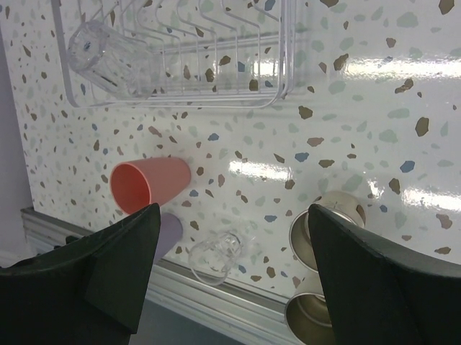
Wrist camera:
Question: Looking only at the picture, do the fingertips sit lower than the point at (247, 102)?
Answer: Yes.

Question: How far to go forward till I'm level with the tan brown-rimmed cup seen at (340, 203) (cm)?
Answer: Looks like 9.6 cm.

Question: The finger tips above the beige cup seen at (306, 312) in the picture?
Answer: Yes.

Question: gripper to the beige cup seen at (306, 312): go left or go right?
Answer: I'd say right.

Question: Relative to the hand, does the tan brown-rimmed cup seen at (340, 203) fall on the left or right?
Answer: Right for the tan brown-rimmed cup seen at (340, 203).

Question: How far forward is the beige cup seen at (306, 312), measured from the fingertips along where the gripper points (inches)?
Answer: Estimated 0.8 in.

